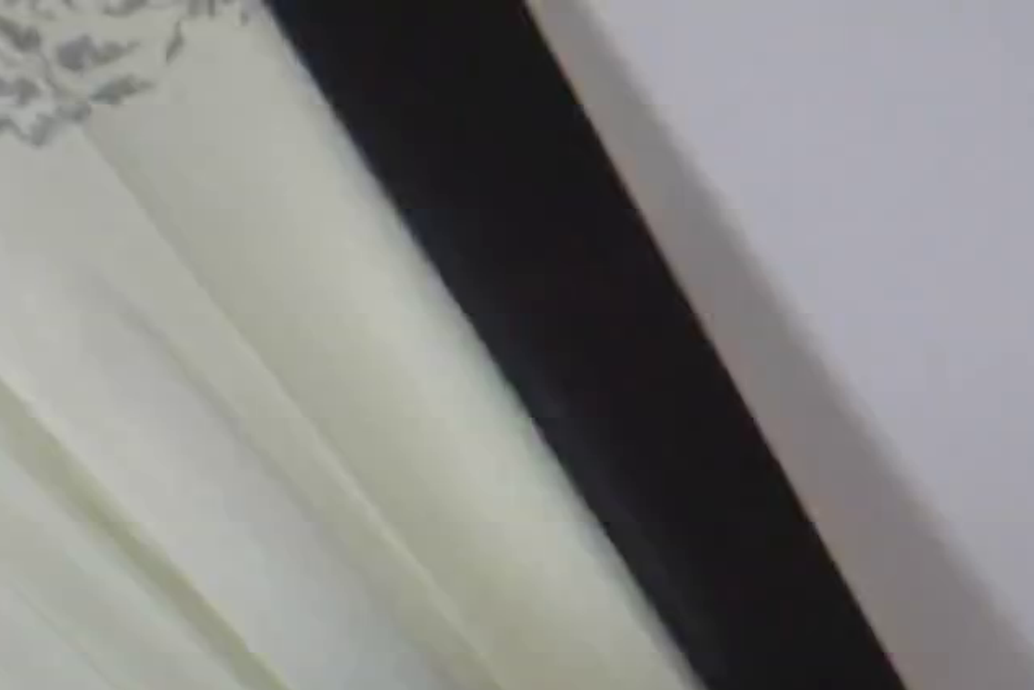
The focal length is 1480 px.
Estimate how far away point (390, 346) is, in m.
0.18
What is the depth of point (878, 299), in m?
0.17
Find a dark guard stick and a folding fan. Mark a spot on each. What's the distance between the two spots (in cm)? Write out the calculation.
Dark guard stick: pixel (617, 424), depth ≈ 17.2 cm
Folding fan: pixel (323, 571), depth ≈ 18.9 cm
Difference across the image ≈ 4.0 cm
Depth difference = 18.9 - 17.2 = 1.7 cm
Distance = √(difference across the image² + depth difference²) = √(4.0² + 1.7²) = 4.3 cm
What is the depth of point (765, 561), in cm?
16.8
